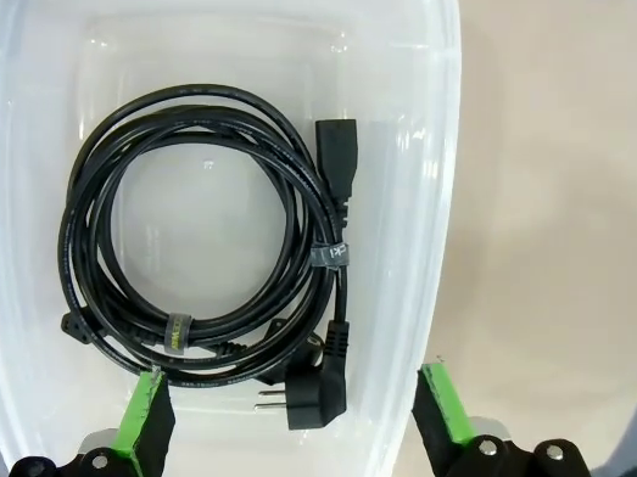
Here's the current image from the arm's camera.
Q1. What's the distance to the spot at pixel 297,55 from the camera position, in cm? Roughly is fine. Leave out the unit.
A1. 25

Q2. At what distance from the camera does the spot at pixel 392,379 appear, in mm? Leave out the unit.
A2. 196

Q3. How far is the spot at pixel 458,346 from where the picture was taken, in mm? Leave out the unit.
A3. 324

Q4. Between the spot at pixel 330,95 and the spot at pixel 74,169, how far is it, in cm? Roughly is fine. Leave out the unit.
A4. 16

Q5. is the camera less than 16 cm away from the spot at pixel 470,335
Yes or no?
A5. No.

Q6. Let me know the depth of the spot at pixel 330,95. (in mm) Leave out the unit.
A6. 260

